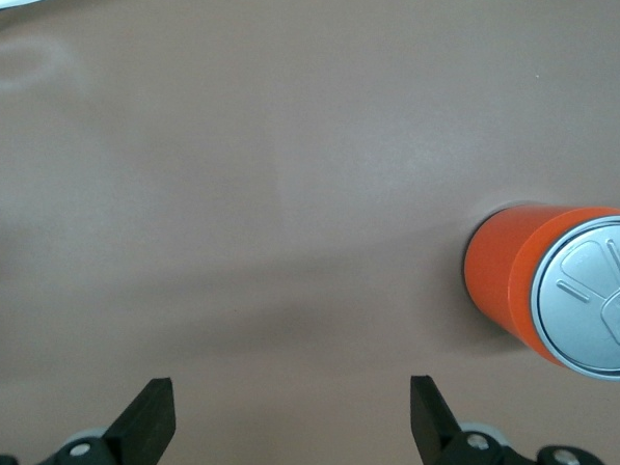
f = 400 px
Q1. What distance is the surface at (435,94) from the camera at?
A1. 57.7 centimeters.

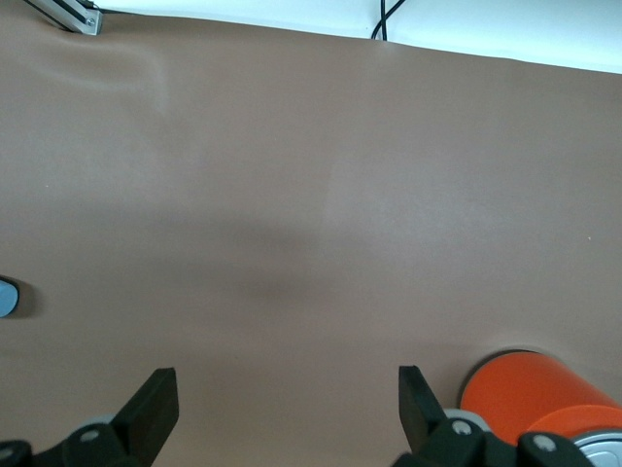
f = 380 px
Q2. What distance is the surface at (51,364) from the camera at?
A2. 61.2 centimeters.

